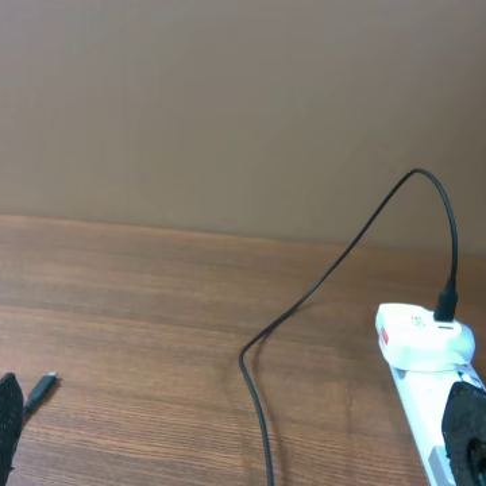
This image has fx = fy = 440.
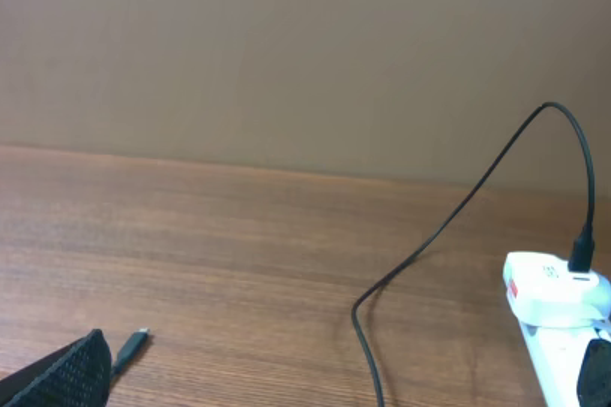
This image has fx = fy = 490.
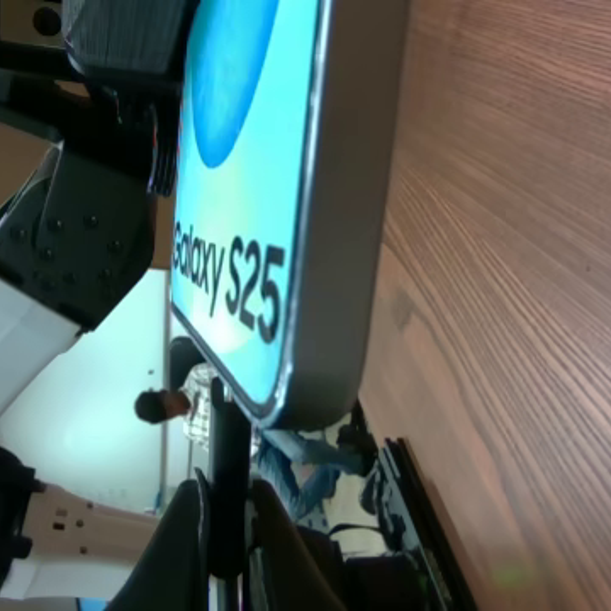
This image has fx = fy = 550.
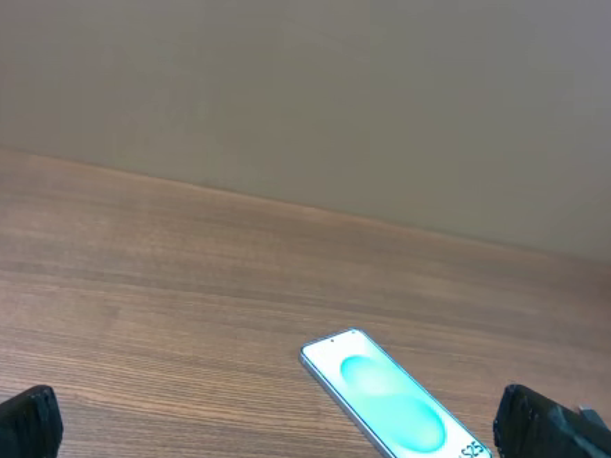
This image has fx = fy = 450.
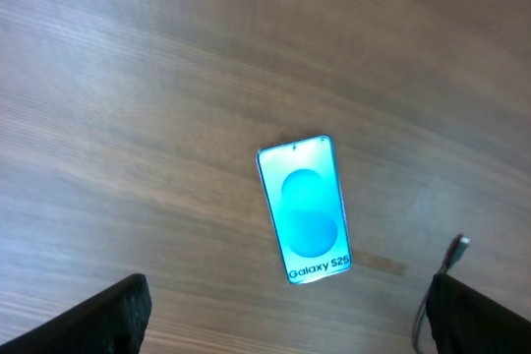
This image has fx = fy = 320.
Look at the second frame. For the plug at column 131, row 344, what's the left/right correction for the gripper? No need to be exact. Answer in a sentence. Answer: The arm's lateral step to align the jaws with the plug at column 131, row 344 is 15 centimetres left.
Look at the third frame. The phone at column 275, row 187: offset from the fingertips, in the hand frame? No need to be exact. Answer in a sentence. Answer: Expressed in the hand's own frame, the displacement to the phone at column 275, row 187 is 0 centimetres right, 6 centimetres up and 2 centimetres back.
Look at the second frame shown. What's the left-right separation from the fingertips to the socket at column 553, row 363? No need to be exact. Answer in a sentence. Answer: Relative to the jaws, the side-to-side position of the socket at column 553, row 363 is 14 centimetres right.
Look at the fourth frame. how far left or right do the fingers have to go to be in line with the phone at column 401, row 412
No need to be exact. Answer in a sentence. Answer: Measured sideways from the fingers, the position of the phone at column 401, row 412 is 9 centimetres right.
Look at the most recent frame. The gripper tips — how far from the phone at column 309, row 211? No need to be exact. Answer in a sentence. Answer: The phone at column 309, row 211 sits 21 centimetres from the gripper's fingertips.
